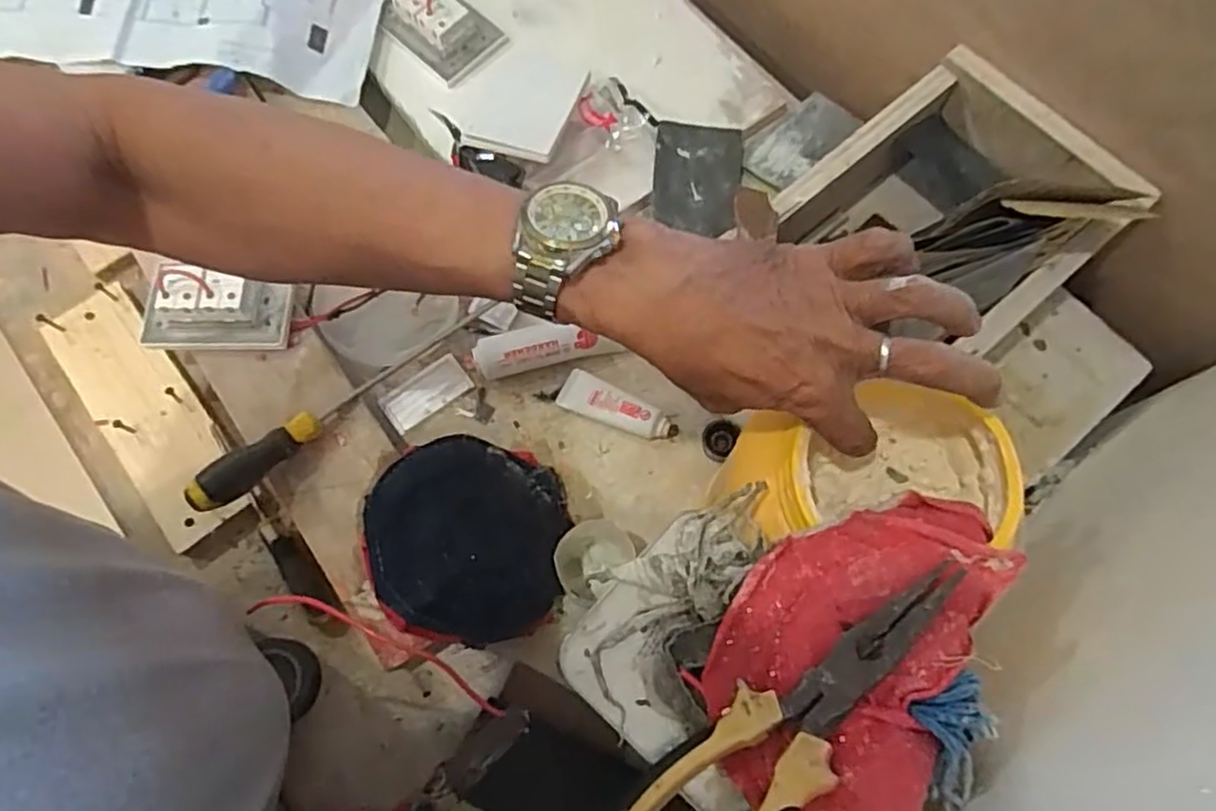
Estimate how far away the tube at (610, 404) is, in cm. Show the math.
Edge pixels: (563, 384), (672, 438)
Physical size ≈ 10.2 cm
Apparent size = √((672 - 563)² + (438 - 384)²) = 122 px
Focal length ≈ 710 px
Depth = focal length × physical size / apparent size = 710 × 10.2 / 122 = 59.4 cm
